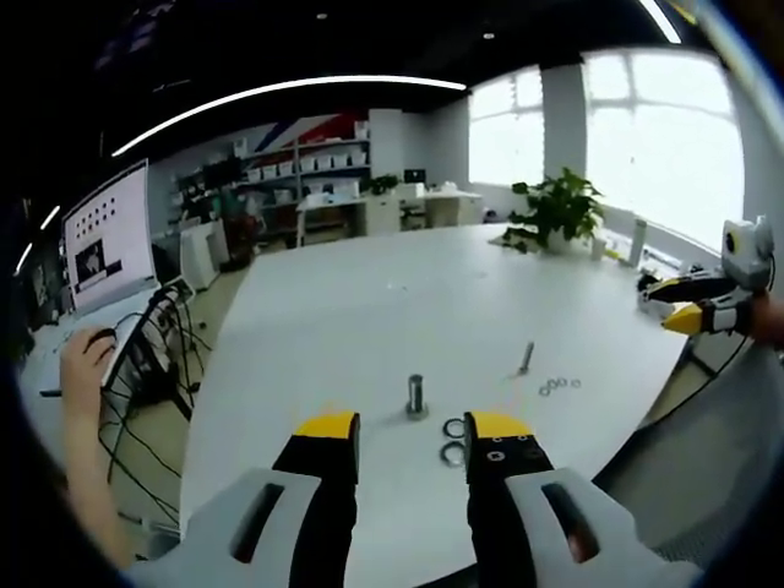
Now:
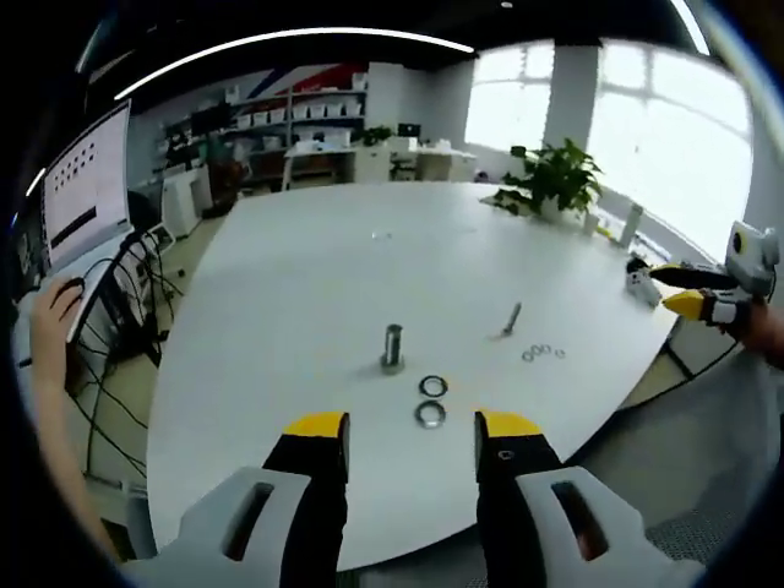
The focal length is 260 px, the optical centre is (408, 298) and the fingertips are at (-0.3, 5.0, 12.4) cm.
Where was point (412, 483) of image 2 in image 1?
[438, 517]
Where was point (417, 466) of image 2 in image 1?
[442, 502]
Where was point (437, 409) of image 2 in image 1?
[460, 449]
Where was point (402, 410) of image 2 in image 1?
[427, 453]
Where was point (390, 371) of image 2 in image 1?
[415, 418]
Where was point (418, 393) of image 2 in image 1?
[442, 436]
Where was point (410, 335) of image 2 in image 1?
[431, 382]
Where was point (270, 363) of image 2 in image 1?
[299, 414]
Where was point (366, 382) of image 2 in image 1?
[393, 428]
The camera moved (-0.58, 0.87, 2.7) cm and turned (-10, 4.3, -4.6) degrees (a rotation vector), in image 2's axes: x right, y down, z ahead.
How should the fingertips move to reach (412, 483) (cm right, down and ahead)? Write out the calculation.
Match in image 1: (438, 517)
Lens distortion: too large to triangulate
Depth ≈ 20.9 cm
Right of the camera ≈ 0.4 cm
Down from the camera ≈ 18.2 cm
From the fingertips = (right, down, depth) - fingertips = (0.4, 18.2, 20.9) - (-0.3, 5.0, 12.4) = (0.7, 13.2, 8.5) cm
Would the fingertips close on that exact spot? no
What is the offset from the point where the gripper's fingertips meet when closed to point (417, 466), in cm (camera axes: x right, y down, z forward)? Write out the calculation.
Match in image 1: (442, 502)
Lens distortion: too large to triangulate
Depth ≈ 22.4 cm
Right of the camera ≈ 0.9 cm
Down from the camera ≈ 17.0 cm
From the fingertips = (right, down, depth) - fingertips = (0.9, 17.0, 22.4) - (-0.3, 5.0, 12.4) = (1.2, 12.0, 10.0) cm
Would the fingertips close on that exact spot? no
